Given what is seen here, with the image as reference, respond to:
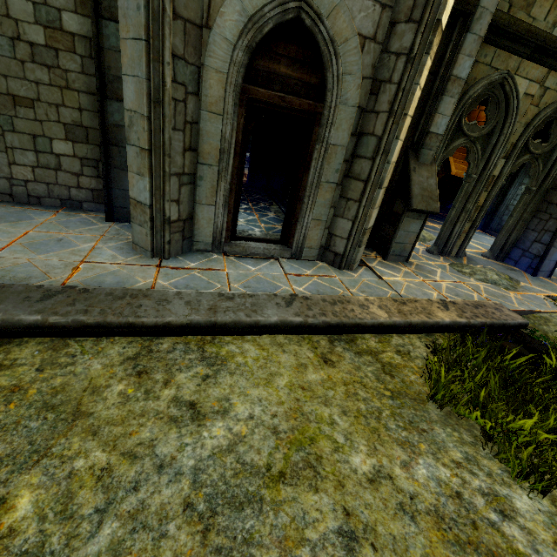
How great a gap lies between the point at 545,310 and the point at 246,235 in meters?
6.66

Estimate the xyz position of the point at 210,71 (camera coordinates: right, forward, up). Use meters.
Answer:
(-0.99, 4.03, 2.99)

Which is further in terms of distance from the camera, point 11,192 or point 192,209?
point 11,192

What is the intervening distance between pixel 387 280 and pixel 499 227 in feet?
32.4

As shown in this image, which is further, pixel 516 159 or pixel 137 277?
pixel 516 159

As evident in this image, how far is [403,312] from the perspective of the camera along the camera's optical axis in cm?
455

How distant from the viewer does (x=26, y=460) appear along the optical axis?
2.03 metres

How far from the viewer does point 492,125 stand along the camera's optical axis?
6.55m

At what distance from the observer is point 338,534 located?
1748 millimetres

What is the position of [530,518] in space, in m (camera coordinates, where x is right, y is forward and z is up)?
(1.81, 2.00, -1.72)

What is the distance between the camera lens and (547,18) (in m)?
5.61

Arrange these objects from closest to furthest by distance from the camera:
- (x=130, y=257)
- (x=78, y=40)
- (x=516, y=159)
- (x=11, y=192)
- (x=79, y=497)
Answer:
(x=79, y=497), (x=130, y=257), (x=78, y=40), (x=11, y=192), (x=516, y=159)

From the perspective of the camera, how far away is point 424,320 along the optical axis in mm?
4461

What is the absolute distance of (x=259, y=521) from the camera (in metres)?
1.80

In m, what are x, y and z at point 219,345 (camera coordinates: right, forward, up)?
(-0.73, 3.47, -0.84)

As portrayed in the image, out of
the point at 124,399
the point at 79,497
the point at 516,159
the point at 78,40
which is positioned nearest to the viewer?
the point at 79,497

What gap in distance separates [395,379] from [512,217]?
7848 millimetres

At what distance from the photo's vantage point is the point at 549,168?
7547mm

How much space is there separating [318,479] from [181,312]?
2326 mm

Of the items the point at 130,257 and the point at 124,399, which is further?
the point at 130,257

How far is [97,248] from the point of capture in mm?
4703

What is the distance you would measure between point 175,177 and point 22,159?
3766 mm

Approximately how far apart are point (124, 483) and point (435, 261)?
26.2ft
